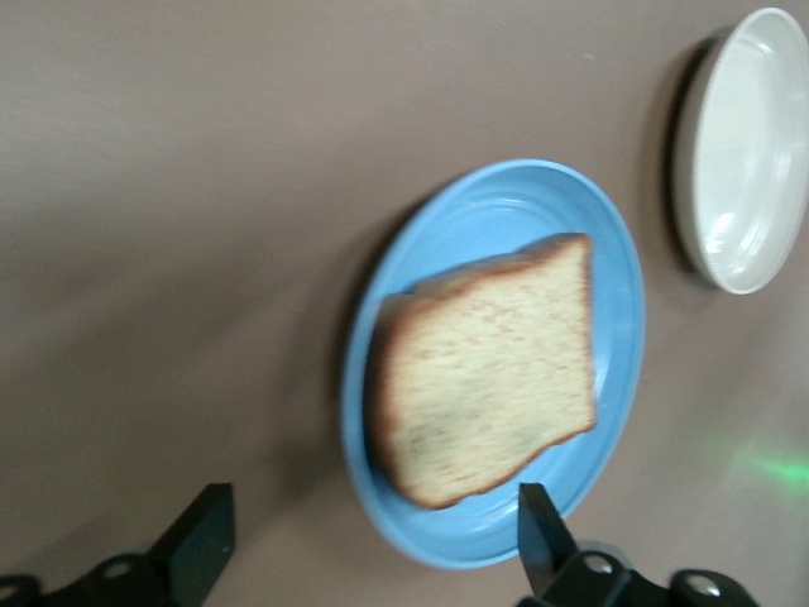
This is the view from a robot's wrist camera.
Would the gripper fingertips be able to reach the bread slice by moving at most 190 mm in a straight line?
yep
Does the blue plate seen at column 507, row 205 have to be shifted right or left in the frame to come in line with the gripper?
left
